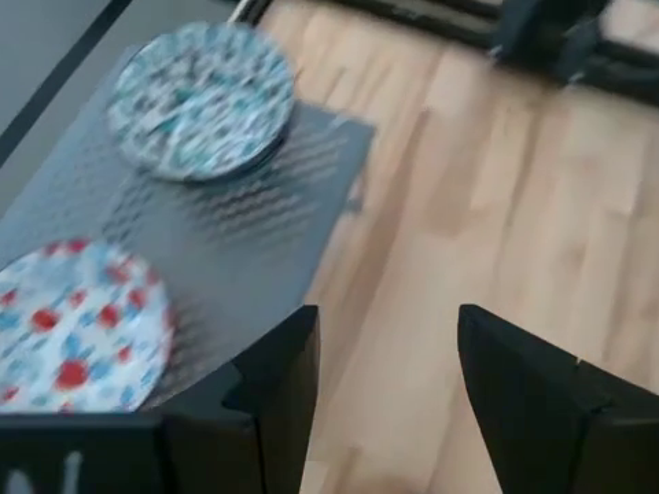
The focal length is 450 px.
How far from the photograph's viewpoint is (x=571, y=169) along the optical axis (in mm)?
523

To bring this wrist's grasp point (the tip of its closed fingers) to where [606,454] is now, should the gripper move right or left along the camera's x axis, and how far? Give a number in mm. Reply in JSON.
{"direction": "right", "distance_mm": 19}

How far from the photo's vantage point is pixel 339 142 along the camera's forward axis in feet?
1.181

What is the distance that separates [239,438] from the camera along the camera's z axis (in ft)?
0.174

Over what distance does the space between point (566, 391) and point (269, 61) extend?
286mm

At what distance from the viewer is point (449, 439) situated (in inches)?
16.48

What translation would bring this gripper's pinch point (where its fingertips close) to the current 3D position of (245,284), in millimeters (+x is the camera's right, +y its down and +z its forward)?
(-76, 7, 212)

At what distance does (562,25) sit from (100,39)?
66.51 inches

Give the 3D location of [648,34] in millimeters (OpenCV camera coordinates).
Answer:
(441, -293, 589)

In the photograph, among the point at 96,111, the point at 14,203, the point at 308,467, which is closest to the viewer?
the point at 14,203

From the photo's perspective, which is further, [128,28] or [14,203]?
[128,28]

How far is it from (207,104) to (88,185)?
11.5 centimetres

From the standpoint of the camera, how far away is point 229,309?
314 mm

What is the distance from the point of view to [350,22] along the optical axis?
610 millimetres

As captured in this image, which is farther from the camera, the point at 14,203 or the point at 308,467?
the point at 308,467

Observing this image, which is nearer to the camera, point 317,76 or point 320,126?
point 320,126

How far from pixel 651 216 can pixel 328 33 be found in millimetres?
467

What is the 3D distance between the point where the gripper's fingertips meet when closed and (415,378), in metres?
0.356

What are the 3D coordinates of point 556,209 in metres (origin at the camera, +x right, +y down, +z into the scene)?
(0.266, -0.044, 0.505)

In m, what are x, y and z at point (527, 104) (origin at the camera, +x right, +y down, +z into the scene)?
(0.255, -0.182, 0.557)

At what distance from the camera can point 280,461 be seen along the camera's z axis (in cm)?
7.1

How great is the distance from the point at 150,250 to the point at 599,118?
54.7 centimetres

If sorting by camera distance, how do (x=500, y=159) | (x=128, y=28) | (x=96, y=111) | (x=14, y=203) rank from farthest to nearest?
1. (x=128, y=28)
2. (x=500, y=159)
3. (x=96, y=111)
4. (x=14, y=203)

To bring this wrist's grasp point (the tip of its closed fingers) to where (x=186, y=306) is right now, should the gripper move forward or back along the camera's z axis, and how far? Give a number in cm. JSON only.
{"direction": "forward", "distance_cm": 20.7}

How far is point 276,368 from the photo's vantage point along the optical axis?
72 millimetres

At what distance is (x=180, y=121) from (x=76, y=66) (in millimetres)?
1633

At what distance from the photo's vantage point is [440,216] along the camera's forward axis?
506 mm
